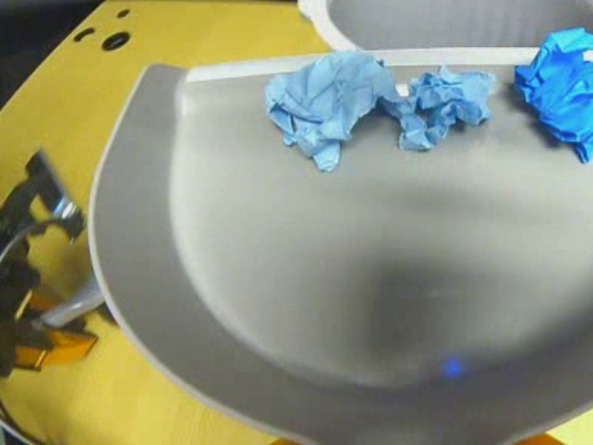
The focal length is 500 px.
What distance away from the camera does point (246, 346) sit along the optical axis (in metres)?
0.155

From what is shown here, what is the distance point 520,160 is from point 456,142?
0.024 metres

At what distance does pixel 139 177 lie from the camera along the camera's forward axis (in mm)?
170

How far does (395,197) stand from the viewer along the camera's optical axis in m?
0.165

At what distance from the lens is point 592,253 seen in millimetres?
139

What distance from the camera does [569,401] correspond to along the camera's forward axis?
0.329 ft

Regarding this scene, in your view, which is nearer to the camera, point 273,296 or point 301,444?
point 301,444

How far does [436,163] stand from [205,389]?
0.370 ft

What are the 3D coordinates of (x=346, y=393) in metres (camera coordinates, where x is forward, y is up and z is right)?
(0.138, -0.059, 0.013)

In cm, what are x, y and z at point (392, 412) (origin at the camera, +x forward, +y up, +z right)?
(12.7, -6.1, 2.5)

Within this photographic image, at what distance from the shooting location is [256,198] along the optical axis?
0.178 meters

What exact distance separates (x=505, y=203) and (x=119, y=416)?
0.346 meters

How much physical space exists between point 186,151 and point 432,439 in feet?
0.476

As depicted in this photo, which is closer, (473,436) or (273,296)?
(473,436)

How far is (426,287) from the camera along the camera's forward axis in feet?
0.504

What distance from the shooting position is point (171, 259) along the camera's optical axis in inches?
6.60

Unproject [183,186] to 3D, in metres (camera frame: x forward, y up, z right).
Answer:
(0.184, 0.015, -0.044)

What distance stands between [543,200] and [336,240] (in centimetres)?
7.3

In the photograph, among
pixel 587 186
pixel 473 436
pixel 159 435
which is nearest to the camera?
pixel 473 436

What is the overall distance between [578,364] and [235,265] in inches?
4.59

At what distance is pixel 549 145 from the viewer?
0.154 m

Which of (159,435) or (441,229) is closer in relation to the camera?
(441,229)

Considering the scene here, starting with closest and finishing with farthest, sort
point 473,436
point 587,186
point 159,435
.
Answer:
point 473,436
point 587,186
point 159,435
